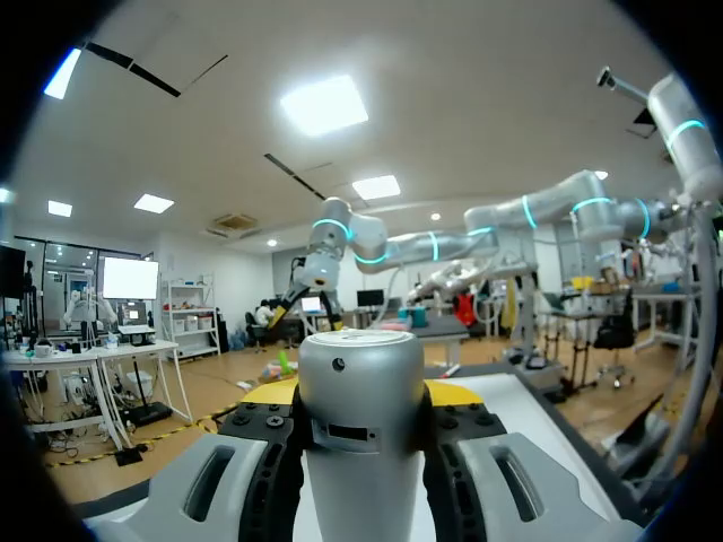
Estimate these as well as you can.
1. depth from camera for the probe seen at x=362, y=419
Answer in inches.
3.1 inches.
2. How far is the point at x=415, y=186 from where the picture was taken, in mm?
3418 millimeters.
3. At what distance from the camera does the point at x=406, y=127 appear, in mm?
2039 millimeters.
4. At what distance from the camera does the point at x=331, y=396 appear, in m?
0.081 meters.
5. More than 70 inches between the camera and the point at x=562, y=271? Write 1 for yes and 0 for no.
1
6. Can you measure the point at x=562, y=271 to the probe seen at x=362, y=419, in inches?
226.4 inches.
